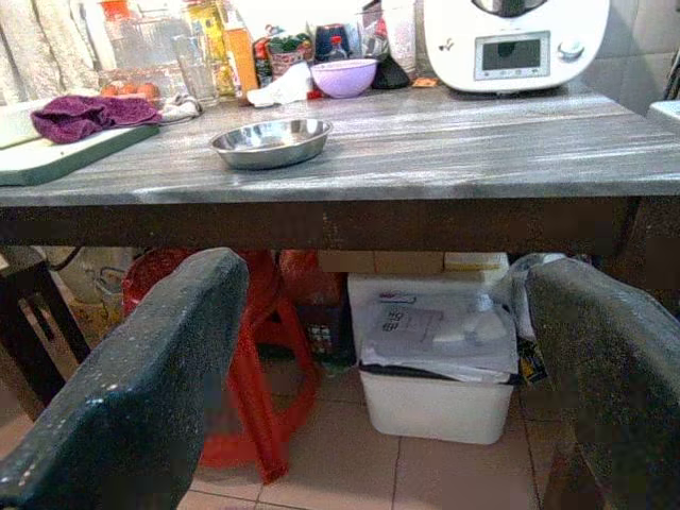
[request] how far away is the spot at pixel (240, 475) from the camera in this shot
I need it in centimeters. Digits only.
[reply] 97.9
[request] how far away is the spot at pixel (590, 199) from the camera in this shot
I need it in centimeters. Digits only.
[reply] 41.7
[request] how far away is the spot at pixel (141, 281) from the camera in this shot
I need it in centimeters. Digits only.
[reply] 83.4
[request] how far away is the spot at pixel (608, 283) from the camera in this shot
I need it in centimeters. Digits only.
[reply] 8.1
